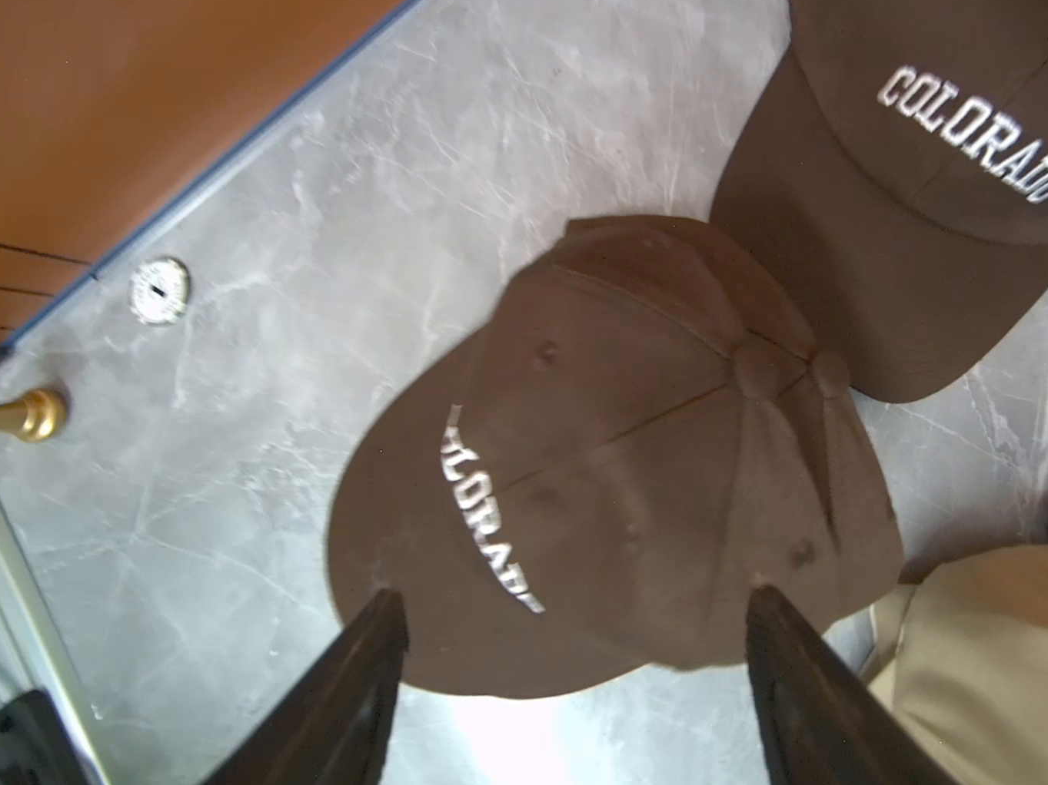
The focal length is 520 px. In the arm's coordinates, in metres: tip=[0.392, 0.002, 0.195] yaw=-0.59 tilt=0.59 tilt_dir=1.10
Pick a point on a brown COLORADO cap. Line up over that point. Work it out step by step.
Brown COLORADO cap: at (623, 462)
Going straight down, the gripper lands at: (596, 524)
Error right in the picture ≈ 0.009 m
Error up in the picture ≈ 0.018 m
Picture right, in the arm's axes = (cos(yaw), sin(yaw)) = (cos(-0.59), sin(-0.59)) = (0.831, -0.556)
Picture up, in the arm's axes = (-sin(yaw), cos(yaw)) = (0.556, 0.831)
Move = error right × picture right + error up × picture up = 0.009 × (0.831, -0.556) + 0.018 × (0.556, 0.831) = (0.017, 0.010) m
New position = tip + move = (0.392, 0.002) + (0.017, 0.010) = (0.409, 0.012) m
Distance to move = √(0.017² + 0.010²) = 0.01972 m
Already lined up (within 0.02 m)? 0.01972 < 0.02, so yes
